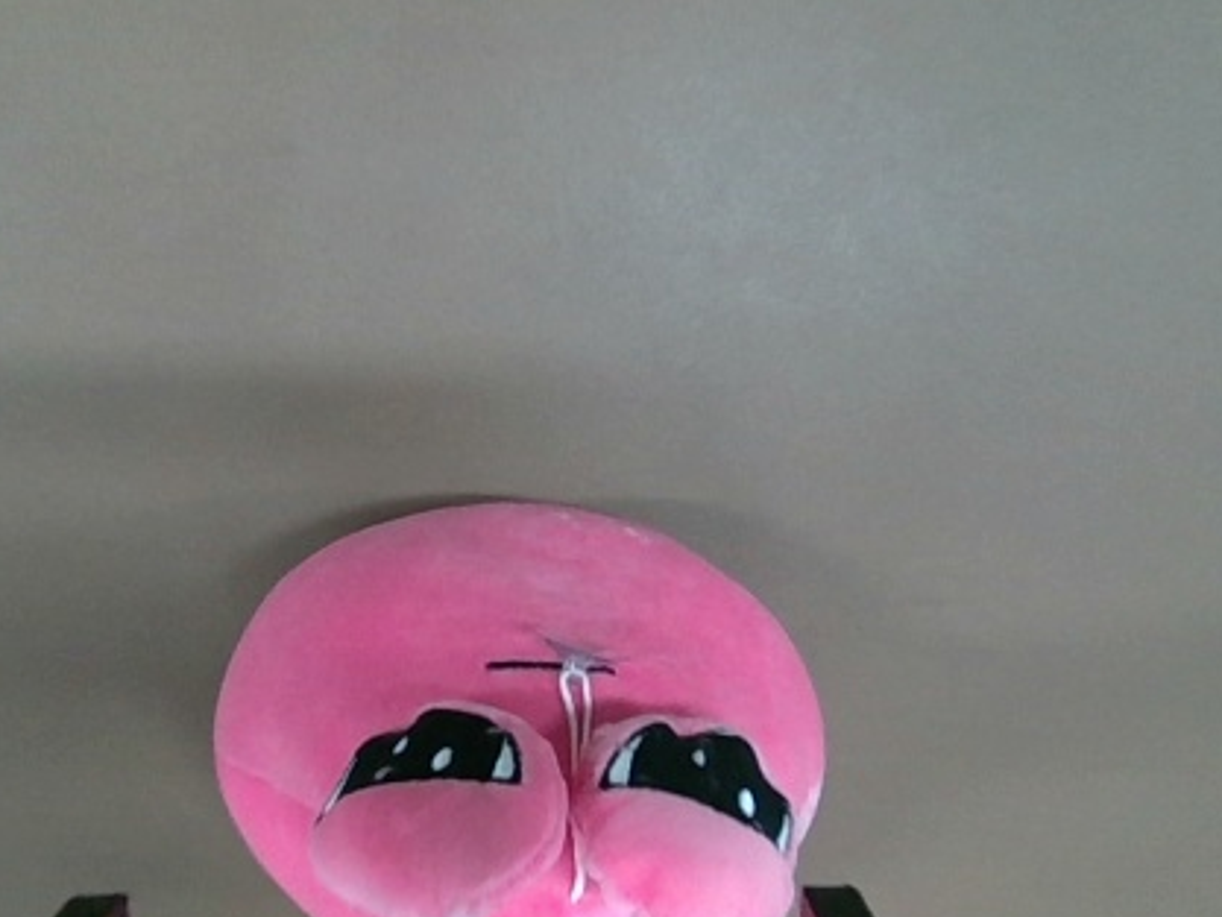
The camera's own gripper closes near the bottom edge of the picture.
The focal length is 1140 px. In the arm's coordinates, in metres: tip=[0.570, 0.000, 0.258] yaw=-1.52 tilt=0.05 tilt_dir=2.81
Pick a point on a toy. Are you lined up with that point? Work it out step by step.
Toy: pixel (520, 739)
Where the gripper would land: (508, 631)
Offset right in the picture ≈ 0.004 m
Offset up in the picture ≈ -0.013 m
Picture right, in the arm's axes = (cos(yaw), sin(yaw)) = (cos(-1.52), sin(-1.52)) = (0.051, -0.999)
Picture up, in the arm's axes = (-sin(yaw), cos(yaw)) = (0.999, 0.051)
Move = offset right × picture right + offset up × picture up = 0.004 × (0.051, -0.999) + (-0.013) × (0.999, 0.051) = (-0.013, -0.005) m
New position = tip + move = (0.570, 0.000) + (-0.013, -0.005) = (0.557, -0.005) m
Length of the move = √((-0.013)² + (-0.005)²) = 0.014 m
Lined up (within 0.02 m)? 0.014 < 0.02, so yes
